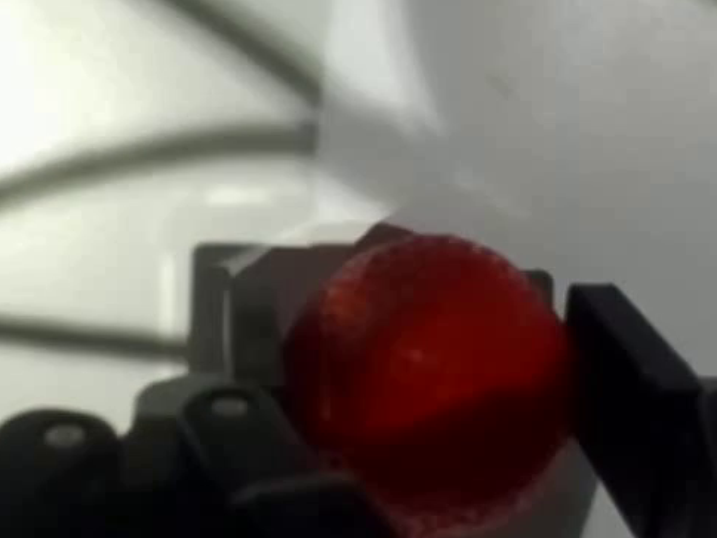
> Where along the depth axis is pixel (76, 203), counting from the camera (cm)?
The camera is 17.6 cm from pixel (76, 203).
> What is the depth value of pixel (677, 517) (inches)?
Its depth is about 5.5 in.
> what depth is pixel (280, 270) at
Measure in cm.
About 17.6 cm.
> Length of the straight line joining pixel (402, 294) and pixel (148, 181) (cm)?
It's about 5.1 cm.
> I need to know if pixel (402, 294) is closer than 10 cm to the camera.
no
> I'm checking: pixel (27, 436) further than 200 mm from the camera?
no
